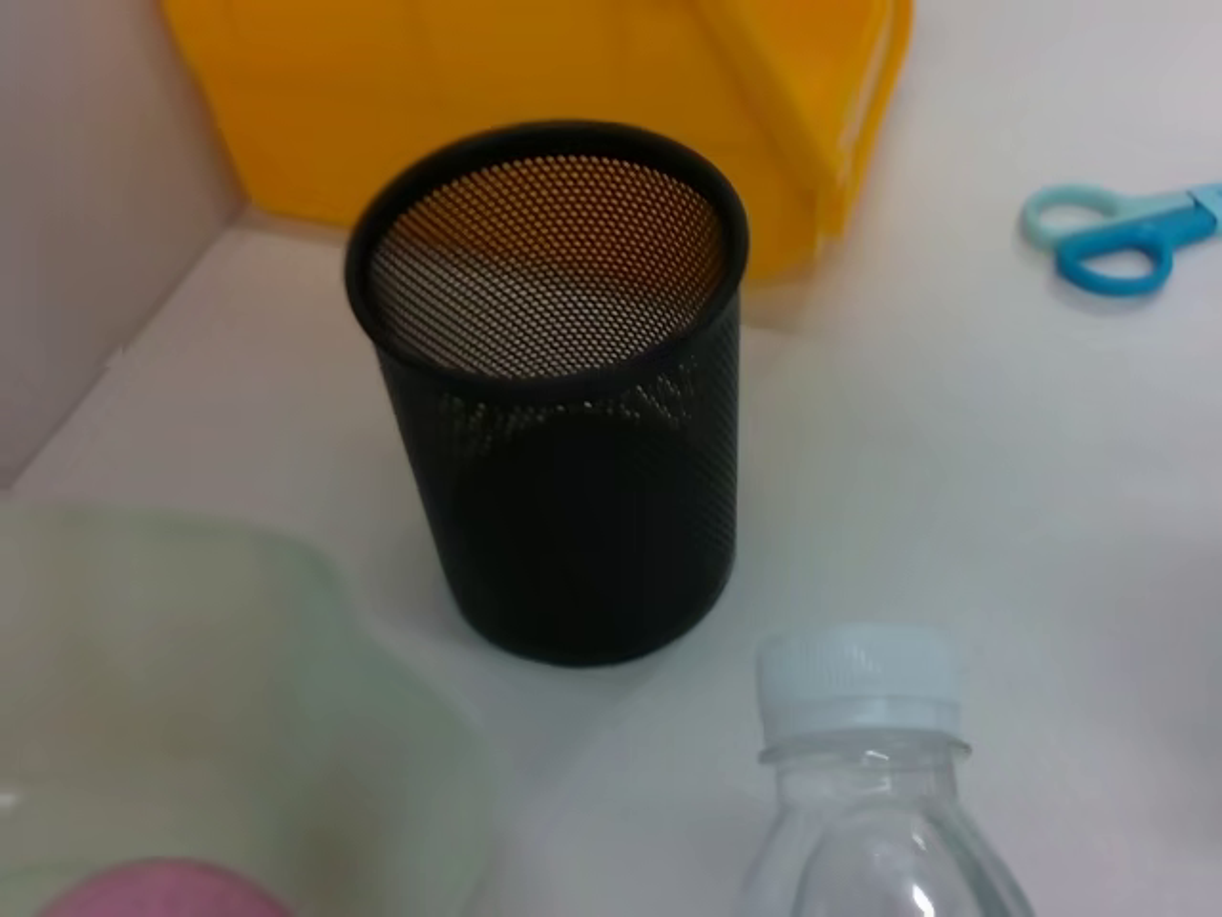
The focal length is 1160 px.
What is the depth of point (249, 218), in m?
0.419
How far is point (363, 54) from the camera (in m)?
0.341
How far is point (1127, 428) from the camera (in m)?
0.325
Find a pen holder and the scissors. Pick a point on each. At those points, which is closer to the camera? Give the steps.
Pen holder: pixel (556, 383), depth ≈ 21.2 cm
Scissors: pixel (1117, 234), depth ≈ 36.6 cm
Depths: 21.2 < 36.6
Answer: pen holder
